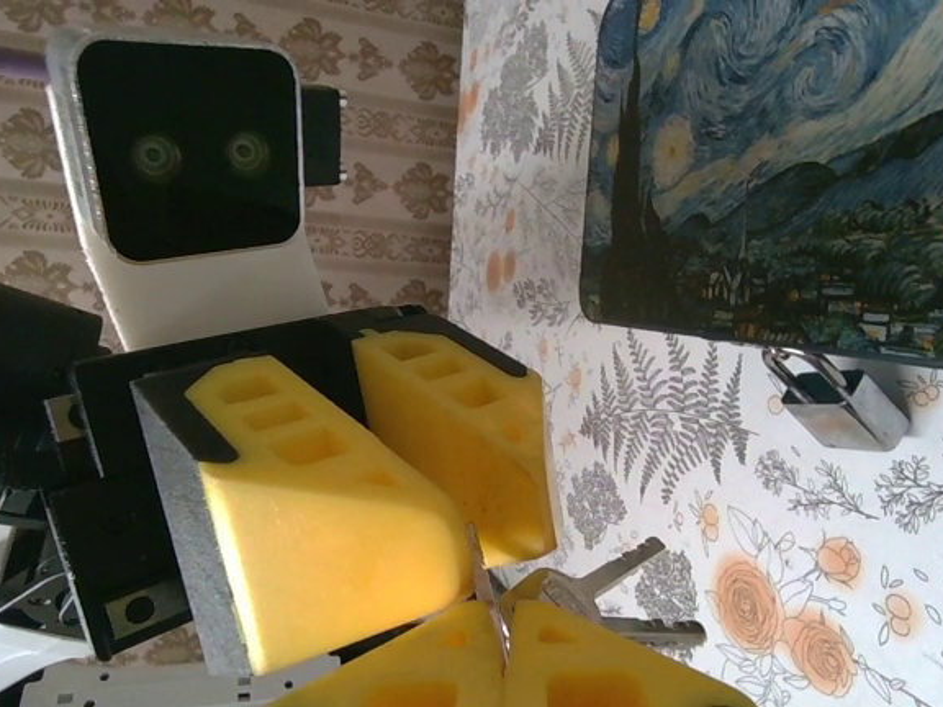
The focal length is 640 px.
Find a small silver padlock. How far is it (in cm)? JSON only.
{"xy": [840, 405], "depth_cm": 20.0}
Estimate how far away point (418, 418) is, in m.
0.12
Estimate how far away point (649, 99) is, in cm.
22.2
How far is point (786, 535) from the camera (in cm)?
26.1
